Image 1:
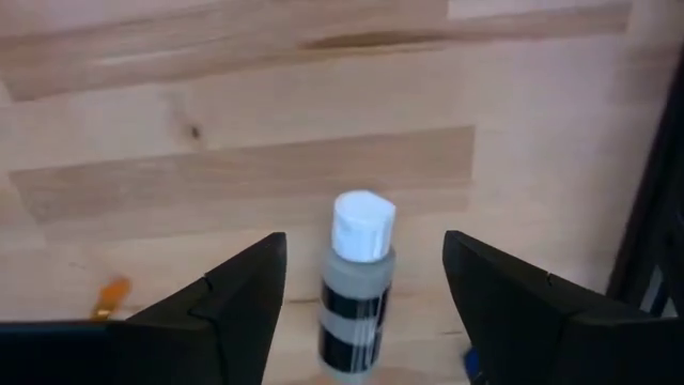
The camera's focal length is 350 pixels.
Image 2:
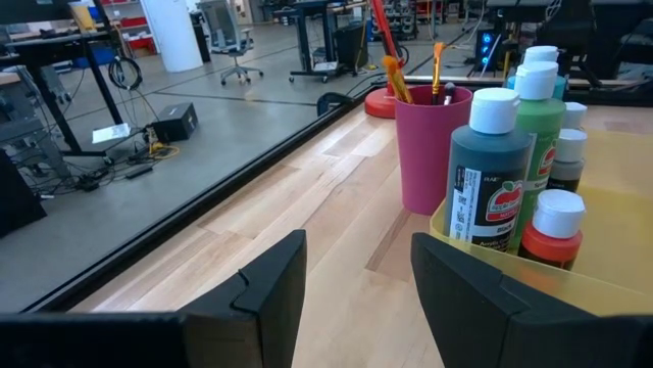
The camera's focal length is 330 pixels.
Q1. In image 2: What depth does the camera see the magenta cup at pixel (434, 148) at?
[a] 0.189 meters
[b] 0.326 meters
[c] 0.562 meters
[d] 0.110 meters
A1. [b] 0.326 meters

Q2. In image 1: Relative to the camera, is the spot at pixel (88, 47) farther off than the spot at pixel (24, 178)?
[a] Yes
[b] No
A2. [b] No

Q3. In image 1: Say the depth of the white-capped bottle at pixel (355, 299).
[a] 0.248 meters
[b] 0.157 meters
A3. [b] 0.157 meters

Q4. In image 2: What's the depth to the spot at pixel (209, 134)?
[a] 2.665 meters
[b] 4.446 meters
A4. [a] 2.665 meters

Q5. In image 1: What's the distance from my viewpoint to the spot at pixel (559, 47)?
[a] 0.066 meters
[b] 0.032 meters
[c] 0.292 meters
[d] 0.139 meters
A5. [d] 0.139 meters

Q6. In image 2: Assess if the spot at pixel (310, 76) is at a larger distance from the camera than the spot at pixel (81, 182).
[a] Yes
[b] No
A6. [a] Yes

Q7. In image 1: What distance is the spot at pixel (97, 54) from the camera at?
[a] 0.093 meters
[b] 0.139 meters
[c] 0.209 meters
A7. [b] 0.139 meters

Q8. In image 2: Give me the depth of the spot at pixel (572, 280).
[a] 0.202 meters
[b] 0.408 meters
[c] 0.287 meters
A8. [a] 0.202 meters

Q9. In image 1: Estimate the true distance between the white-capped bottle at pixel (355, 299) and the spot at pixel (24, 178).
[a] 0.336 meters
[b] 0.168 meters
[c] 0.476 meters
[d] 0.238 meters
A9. [b] 0.168 meters

